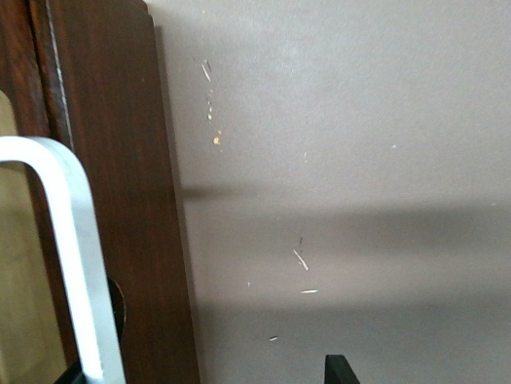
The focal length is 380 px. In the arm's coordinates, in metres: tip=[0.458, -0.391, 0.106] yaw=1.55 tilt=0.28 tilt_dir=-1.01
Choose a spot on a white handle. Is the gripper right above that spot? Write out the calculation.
White handle: pixel (80, 275)
Where the gripper would land: (261, 269)
Gap right in the image ≈ -0.030 m
Gap up in the image ≈ 0.055 m
Image right, in the arm's axes = (cos(yaw), sin(yaw)) = (cos(1.55), sin(1.55)) = (0.021, 1.000)
Image up, in the arm's axes = (-sin(yaw), cos(yaw)) = (-1.000, 0.021)
Move = gap right · image right + gap up · image up = -0.030 · (0.021, 1.000) + 0.055 · (-1.000, 0.021) = (-0.056, -0.029) m
Goal = tip + move = (0.458, -0.391) + (-0.056, -0.029) = (0.402, -0.420) m
Length of the move = √((-0.056)² + (-0.029)²) = 0.063 m
Lined up (within 0.02 m)? 0.063 ≥ 0.02, so no
